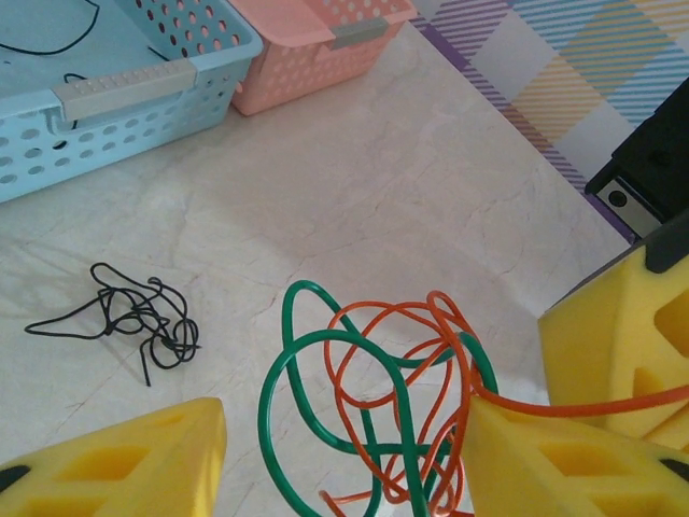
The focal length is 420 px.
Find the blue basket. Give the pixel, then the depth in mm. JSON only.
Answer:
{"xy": [118, 92], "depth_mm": 220}

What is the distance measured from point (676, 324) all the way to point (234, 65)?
11.12 inches

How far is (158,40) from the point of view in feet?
1.14

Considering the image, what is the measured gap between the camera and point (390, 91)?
480 millimetres

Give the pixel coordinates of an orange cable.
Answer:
(388,310)

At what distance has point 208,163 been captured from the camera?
325 mm

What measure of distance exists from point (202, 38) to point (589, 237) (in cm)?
47.6

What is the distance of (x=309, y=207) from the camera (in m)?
0.35

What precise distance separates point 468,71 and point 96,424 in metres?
0.65

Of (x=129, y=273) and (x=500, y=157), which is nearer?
(x=129, y=273)

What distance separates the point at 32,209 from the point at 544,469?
0.29 metres

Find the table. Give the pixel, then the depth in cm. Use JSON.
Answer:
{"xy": [355, 194], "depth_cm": 37.7}

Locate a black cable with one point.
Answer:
(135, 318)

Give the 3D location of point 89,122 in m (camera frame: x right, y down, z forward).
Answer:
(-0.139, -0.077, 0.234)

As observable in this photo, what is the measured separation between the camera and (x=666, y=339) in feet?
0.27

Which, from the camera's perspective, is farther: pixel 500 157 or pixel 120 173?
pixel 500 157

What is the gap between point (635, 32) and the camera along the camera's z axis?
50.2cm

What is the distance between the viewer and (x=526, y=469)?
0.201ft

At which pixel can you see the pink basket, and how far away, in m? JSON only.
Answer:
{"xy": [312, 49], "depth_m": 0.337}

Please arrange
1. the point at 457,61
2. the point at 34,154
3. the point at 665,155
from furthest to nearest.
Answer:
the point at 457,61
the point at 34,154
the point at 665,155

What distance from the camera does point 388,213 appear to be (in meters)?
0.38

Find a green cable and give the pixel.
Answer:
(307, 285)

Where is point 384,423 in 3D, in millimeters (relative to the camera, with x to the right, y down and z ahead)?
(31, 110, 284)
